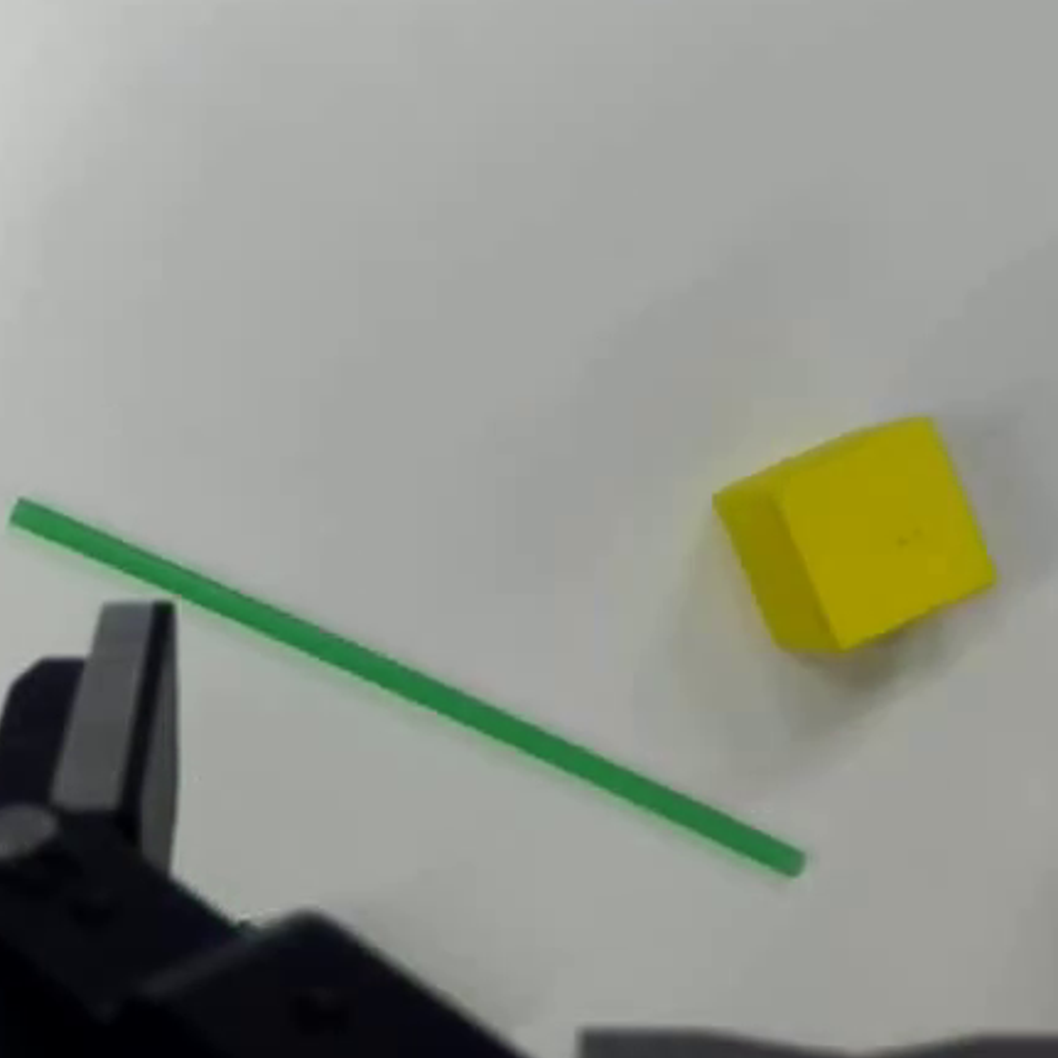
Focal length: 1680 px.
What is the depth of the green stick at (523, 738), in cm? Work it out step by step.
Physical size ≈ 25.2 cm
Endpoints: (13, 508), (803, 865)
Size in pixels = √((803 - 13)² + (865 - 508)²) = 867 px
Depth = focal length × physical size / size in pixels = 1680 × 25.2 / 867 = 48.8 cm
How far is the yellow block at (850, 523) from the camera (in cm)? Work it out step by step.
Physical size ≈ 5.2 cm
Endpoints: (816, 447), (896, 626)
Size in pixels = √((896 - 816)² + (626 - 447)²) = 196 px
Depth = focal length × physical size / size in pixels = 1680 × 5.2 / 196 = 44.6 cm
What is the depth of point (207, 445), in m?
0.489
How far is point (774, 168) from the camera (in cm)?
50.4
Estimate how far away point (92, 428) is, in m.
0.488
